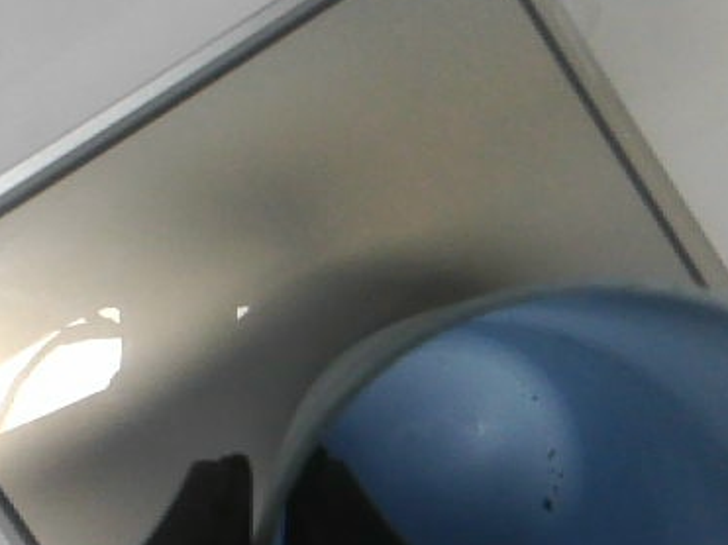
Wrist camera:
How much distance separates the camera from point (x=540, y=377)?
187 mm
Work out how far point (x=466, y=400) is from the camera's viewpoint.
189 mm
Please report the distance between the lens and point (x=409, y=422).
188 mm
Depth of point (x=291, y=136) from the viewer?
174 mm
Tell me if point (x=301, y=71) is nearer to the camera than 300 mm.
yes
